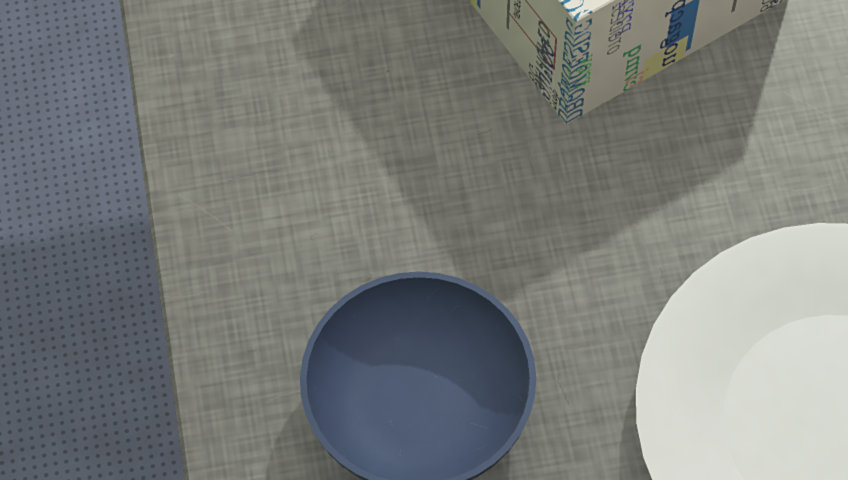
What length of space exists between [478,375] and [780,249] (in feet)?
0.515

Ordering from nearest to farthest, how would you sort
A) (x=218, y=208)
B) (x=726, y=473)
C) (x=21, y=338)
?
1. (x=726, y=473)
2. (x=218, y=208)
3. (x=21, y=338)

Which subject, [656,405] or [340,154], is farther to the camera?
[340,154]

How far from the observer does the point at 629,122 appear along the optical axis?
100.1 cm

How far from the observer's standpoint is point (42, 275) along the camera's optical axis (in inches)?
76.55

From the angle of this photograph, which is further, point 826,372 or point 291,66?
point 291,66

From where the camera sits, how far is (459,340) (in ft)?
3.082

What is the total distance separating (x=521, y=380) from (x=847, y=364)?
0.156 m

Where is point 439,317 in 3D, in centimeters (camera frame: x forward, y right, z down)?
(94.0, 0.7, 3.7)

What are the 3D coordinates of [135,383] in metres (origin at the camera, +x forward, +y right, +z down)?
(1.890, -0.275, 0.137)

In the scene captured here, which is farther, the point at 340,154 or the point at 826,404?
the point at 340,154

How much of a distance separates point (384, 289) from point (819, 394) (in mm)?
209

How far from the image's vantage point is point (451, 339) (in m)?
0.940

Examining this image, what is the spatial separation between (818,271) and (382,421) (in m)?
0.220

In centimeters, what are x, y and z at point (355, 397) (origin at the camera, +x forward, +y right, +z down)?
(93.0, -3.2, 7.4)

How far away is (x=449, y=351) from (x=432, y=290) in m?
0.031

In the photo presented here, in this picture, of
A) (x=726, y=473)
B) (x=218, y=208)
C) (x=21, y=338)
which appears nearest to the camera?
(x=726, y=473)

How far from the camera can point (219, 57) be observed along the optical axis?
102.3 cm

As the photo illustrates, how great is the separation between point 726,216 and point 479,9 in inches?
6.67

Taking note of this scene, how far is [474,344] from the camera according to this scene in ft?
3.073

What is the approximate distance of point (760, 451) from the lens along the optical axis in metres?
0.915

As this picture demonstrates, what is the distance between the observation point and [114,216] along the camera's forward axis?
1973mm

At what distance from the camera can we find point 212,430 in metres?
0.928
